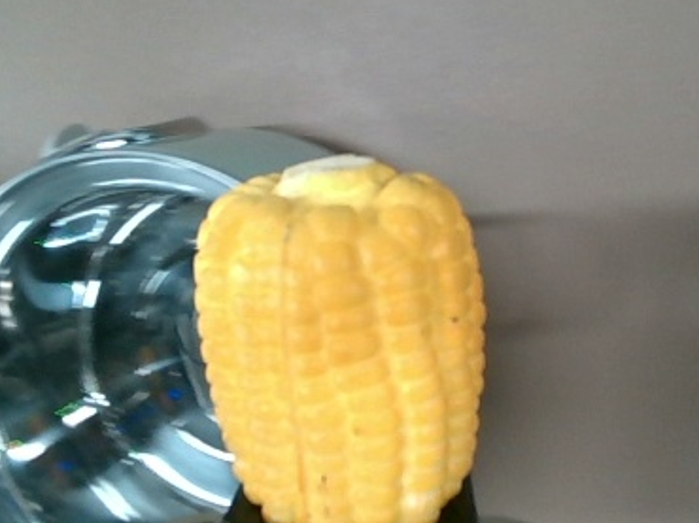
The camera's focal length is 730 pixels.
Seen from the camera, point 692,329 lies at a depth of 37.5 cm.
Checking point 27,323 against point 8,125, the one with less depth is point 27,323.
Taking depth into account, point 594,484 and point 692,329 are 10.6 cm apart.
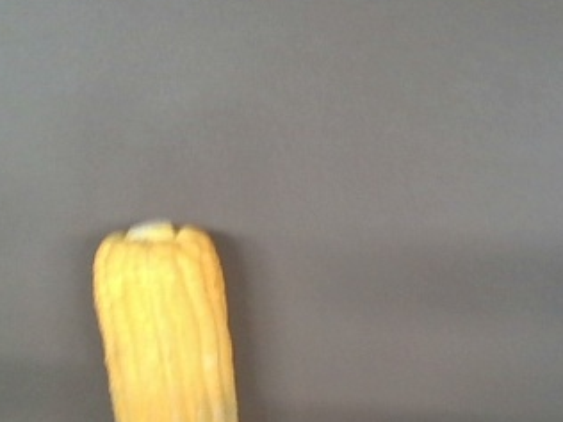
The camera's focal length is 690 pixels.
Seen from the camera, point 278,178 lies at a depth of 28.9 cm.
Checking point 143,332 against point 284,362, the one with less depth is point 143,332.
Taking depth into account, point 143,332 and point 467,25 are 17.5 cm apart.
